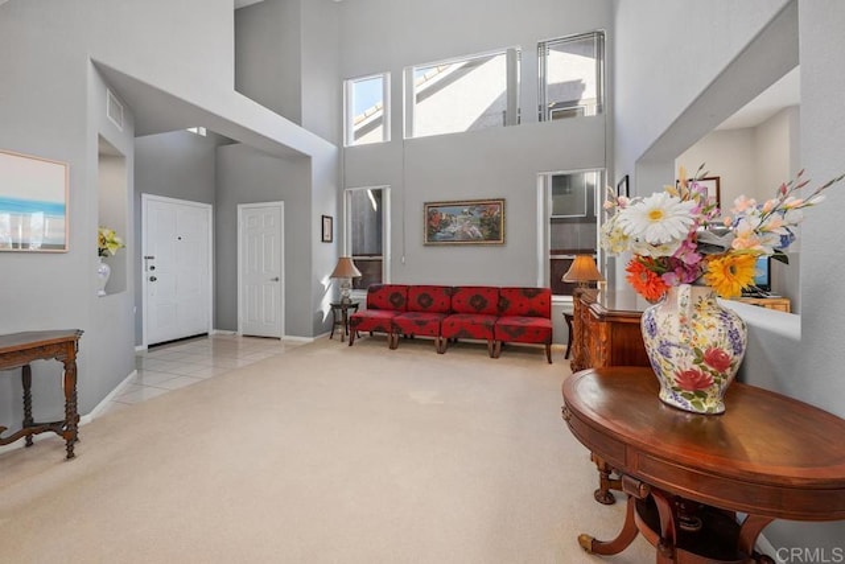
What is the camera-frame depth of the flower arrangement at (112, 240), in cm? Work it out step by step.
Edge pixels: (107, 227), (107, 257)
Real size parallel to the image plane ~ 25.1 cm
Size in the image = 257 - 227 = 30 px
Focal length ~ 380 px
Distance = focal length * real size / size in the image = 380 * 25.1 / 30 = 317.9 cm
